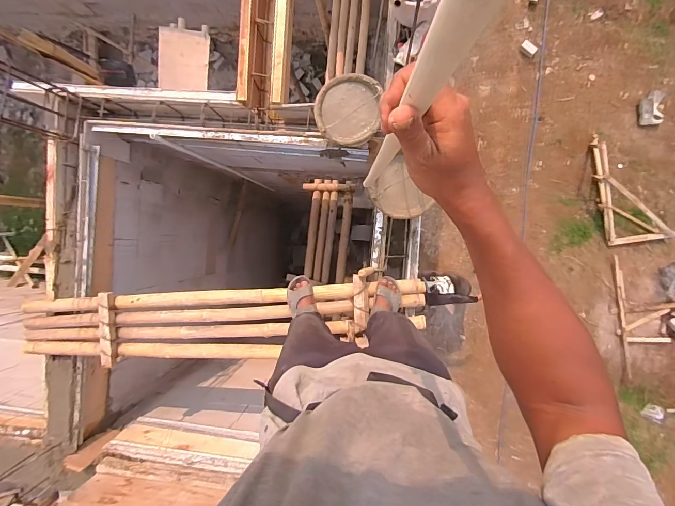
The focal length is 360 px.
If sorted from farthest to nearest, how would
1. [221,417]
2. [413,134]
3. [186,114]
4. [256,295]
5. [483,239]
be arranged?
[221,417] → [186,114] → [256,295] → [483,239] → [413,134]

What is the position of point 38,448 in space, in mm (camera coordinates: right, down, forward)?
(-1359, 889, 1625)

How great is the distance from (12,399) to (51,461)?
705mm

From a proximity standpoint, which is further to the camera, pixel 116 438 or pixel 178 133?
pixel 116 438

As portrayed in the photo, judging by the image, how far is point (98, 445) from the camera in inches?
63.86

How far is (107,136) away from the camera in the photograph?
5.410 feet

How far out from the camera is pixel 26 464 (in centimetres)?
151.9

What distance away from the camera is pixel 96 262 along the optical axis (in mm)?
1647

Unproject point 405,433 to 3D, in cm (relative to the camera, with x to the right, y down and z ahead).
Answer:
(7.1, 19.1, 37.7)

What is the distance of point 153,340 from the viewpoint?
58.51 inches

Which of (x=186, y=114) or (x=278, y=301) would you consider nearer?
(x=278, y=301)

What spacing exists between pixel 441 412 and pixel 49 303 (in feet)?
5.862

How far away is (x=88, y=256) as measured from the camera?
159.1cm

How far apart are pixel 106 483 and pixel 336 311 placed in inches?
46.49

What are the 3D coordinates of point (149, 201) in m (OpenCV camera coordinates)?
(-1.057, -0.291, 2.011)

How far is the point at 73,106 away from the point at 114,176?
0.332 metres

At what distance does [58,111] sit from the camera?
1.479 meters

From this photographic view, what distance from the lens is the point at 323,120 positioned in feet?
4.264

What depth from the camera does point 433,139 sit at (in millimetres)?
278

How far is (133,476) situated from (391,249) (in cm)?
145.1

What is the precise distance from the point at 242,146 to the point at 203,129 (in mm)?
206

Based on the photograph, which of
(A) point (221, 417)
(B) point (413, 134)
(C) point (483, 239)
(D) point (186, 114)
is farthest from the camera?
(A) point (221, 417)
